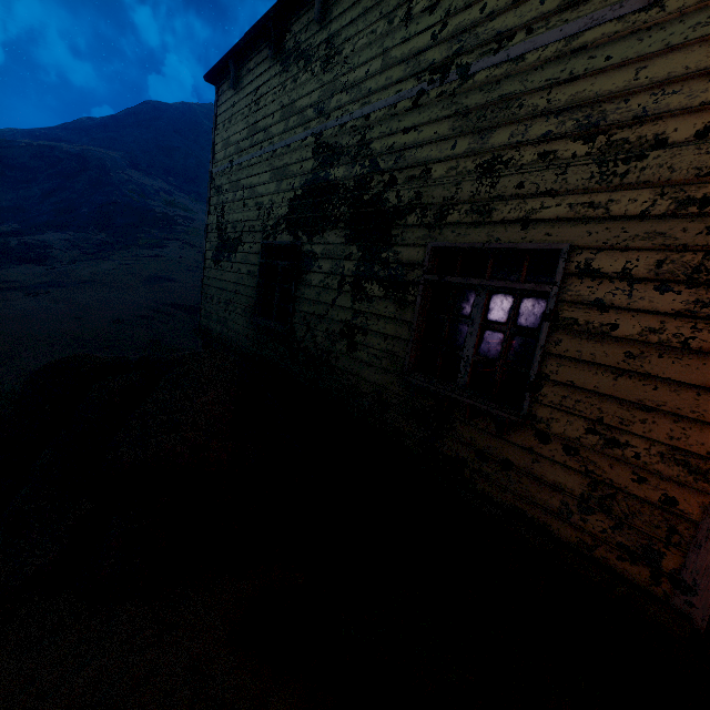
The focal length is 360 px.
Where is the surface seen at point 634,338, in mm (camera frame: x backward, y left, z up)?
(-2514, -1976, 114)

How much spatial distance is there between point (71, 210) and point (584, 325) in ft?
106

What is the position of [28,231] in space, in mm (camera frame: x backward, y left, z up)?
(-22297, 20520, 7769)

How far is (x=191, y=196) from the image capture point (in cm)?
3391

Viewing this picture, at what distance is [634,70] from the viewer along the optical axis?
2.53 metres

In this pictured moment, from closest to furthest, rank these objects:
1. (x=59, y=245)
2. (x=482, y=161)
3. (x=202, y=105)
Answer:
(x=482, y=161), (x=59, y=245), (x=202, y=105)

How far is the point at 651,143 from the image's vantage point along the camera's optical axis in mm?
2457

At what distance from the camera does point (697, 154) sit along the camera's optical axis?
227 centimetres

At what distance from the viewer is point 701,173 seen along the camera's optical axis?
2256 millimetres

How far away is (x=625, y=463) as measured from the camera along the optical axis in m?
2.57

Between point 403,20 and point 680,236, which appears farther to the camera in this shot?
point 403,20

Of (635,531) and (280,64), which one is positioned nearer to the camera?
(635,531)

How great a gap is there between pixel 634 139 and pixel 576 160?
1.20ft

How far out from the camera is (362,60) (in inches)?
183

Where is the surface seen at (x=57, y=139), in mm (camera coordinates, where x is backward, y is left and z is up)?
(-37156, 31176, 22584)

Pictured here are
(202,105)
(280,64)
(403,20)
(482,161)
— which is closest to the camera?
(482,161)

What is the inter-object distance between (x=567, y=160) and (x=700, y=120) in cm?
77

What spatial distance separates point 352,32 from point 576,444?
574cm

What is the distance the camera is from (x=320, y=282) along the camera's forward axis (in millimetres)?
5367

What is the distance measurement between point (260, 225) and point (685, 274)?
635 centimetres

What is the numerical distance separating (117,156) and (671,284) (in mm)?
41282

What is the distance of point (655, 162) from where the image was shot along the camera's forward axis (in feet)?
7.97

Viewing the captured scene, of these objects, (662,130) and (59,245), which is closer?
(662,130)
